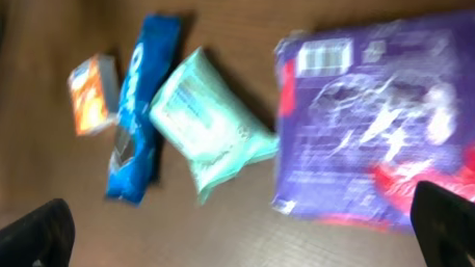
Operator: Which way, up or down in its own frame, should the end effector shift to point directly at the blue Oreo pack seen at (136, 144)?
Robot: down
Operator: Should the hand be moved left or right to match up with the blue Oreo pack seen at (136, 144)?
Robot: left
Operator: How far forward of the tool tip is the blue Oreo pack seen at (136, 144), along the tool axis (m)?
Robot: approximately 0.20 m
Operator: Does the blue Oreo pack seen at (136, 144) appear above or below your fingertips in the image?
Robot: above
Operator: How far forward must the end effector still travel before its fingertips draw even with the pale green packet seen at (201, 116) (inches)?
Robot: approximately 7 in
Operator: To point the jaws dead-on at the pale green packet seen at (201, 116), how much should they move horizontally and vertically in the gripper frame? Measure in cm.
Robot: left 3 cm, down 6 cm
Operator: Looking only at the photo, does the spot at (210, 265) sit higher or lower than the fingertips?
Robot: lower
